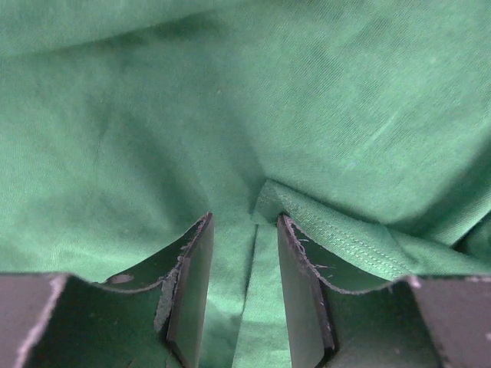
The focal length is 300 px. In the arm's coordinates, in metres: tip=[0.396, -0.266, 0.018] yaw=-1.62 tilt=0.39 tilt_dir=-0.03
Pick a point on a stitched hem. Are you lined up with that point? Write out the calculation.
Stitched hem: at (338, 238)
Spot straight below the gripper: (244, 219)
Error right in the picture ≈ 0.046 m
Error up in the picture ≈ -0.005 m
Picture right, in the arm's axes = (cos(yaw), sin(yaw)) = (cos(-1.62), sin(-1.62)) = (-0.049, -0.999)
Picture up, in the arm's axes = (-sin(yaw), cos(yaw)) = (0.999, -0.049)
Move = error right × picture right + error up × picture up = 0.046 × (-0.049, -0.999) + (-0.005) × (0.999, -0.049) = (-0.007, -0.046) m
New position = tip + move = (0.396, -0.266) + (-0.007, -0.046) = (0.389, -0.312) m
Distance to move = √((-0.007)² + (-0.046)²) = 0.047 m
Lined up (within 0.02 m)? 0.047 ≥ 0.02, so no
